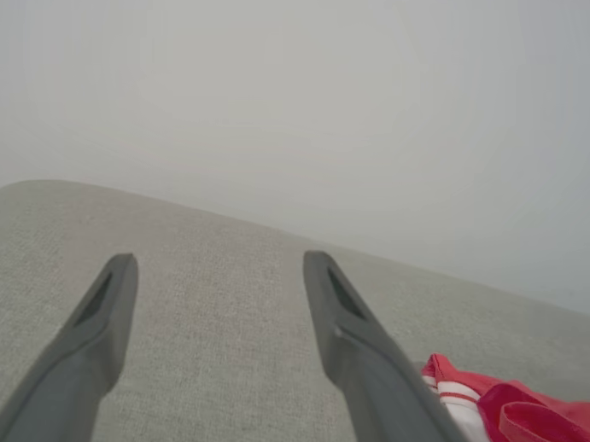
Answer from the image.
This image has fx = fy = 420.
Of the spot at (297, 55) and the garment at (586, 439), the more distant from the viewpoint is the spot at (297, 55).
